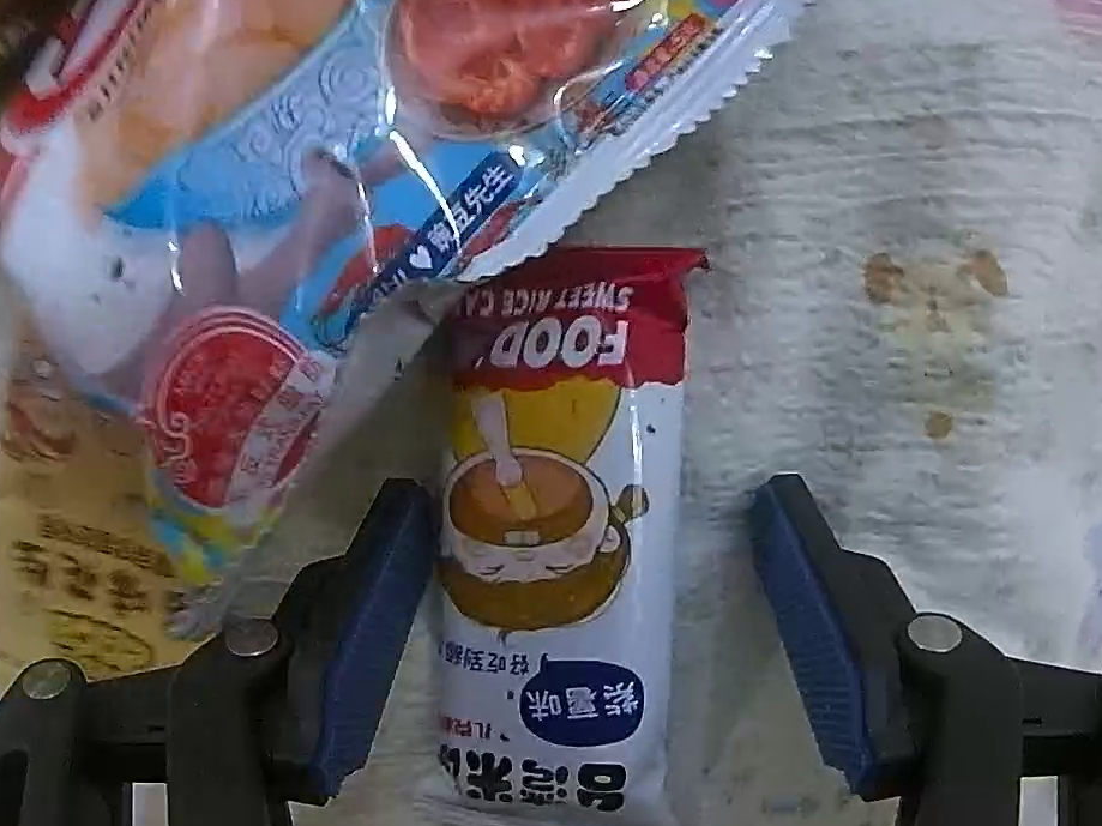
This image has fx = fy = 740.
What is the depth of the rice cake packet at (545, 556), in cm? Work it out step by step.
Real size ≈ 3.4 cm
Edge pixels: (438, 553), (675, 561)
Size in pixels = √((675 - 438)² + (561 - 553)²) = 237 px
Depth = focal length × real size / size in pixels = 740 × 3.4 / 237 = 10.6 cm
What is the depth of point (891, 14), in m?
0.11
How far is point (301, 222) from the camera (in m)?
0.08
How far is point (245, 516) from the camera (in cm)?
7.8
